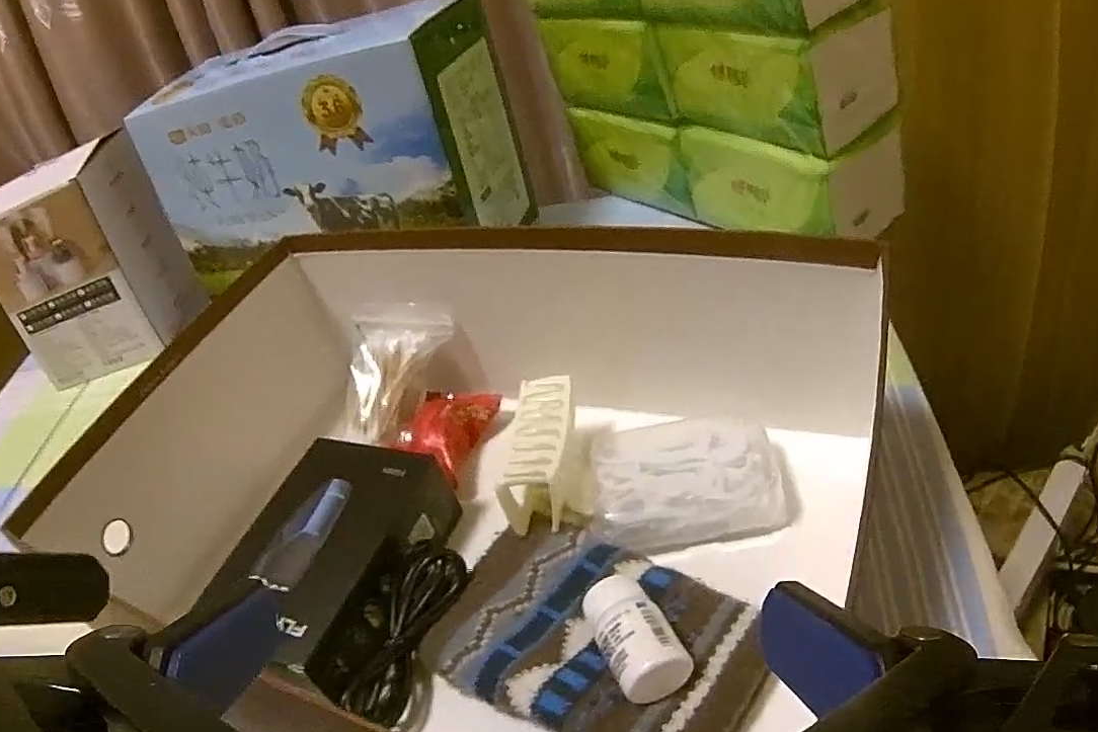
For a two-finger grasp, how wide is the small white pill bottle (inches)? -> 1.1 in
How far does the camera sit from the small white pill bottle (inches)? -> 10.4 in
